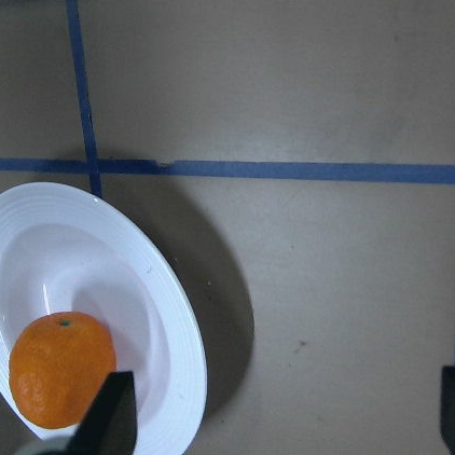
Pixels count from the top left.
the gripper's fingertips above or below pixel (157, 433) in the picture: Above.
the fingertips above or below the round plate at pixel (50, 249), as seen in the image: Below.
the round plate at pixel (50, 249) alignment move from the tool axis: Left 6.2 inches, up 0.1 inches.
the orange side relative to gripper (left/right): Left.
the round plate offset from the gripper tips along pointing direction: 8.2 inches.
